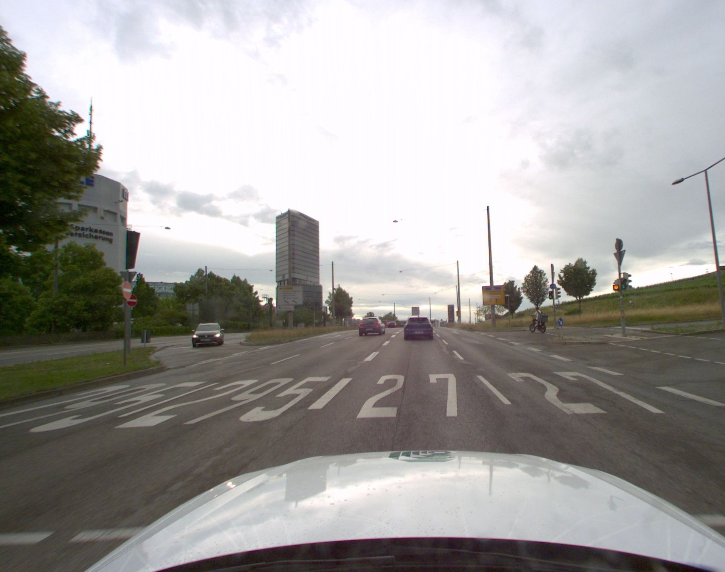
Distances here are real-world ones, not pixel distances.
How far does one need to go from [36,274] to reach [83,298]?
33697mm

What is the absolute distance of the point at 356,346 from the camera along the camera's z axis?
19151mm

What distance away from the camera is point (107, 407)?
7.91 meters

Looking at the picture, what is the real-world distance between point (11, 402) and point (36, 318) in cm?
3910

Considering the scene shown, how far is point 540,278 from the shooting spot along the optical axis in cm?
4588

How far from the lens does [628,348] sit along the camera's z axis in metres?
12.5

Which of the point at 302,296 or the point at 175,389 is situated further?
the point at 302,296

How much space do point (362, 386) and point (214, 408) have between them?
9.07ft

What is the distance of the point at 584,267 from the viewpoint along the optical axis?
32825 mm

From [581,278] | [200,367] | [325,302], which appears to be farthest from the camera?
[325,302]

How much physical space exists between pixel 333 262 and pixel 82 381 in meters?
57.6

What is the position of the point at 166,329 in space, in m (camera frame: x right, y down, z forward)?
(-23.95, 5.44, 51.15)

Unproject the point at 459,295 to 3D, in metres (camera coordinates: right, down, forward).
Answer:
(17.24, 1.62, 64.35)

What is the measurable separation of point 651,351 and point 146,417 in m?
13.9

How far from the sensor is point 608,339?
601 inches

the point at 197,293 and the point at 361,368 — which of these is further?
the point at 197,293

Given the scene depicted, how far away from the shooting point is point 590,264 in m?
33.3

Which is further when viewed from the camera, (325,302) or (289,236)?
(325,302)

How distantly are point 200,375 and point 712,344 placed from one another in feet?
55.5

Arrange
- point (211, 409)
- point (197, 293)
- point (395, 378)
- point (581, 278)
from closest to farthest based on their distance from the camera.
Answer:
1. point (211, 409)
2. point (395, 378)
3. point (581, 278)
4. point (197, 293)

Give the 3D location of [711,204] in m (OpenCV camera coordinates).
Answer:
(17.69, -4.13, 17.16)

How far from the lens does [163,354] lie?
21.4 meters

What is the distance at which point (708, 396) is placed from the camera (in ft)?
18.4
